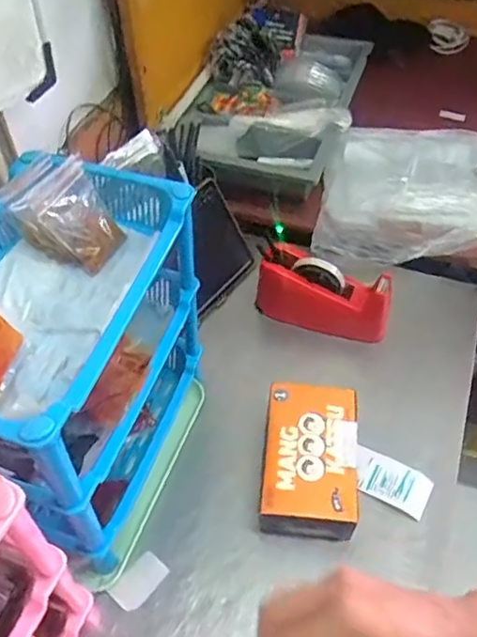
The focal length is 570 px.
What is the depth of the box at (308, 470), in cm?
71.8
